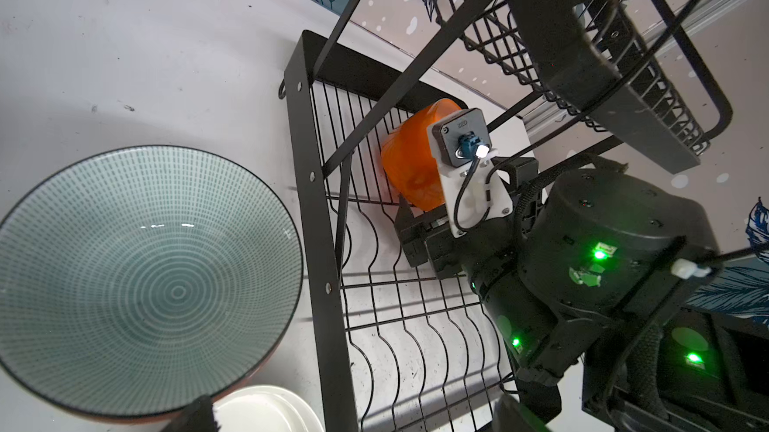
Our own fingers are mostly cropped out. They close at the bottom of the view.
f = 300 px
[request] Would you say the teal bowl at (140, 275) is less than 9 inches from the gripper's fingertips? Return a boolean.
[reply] true
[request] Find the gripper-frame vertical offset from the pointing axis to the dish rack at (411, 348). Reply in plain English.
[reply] It's 6 inches down in the gripper's frame.
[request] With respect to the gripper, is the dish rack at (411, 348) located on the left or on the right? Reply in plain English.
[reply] It's right for the dish rack.
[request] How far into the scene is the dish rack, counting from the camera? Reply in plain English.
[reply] Close to 13 inches.
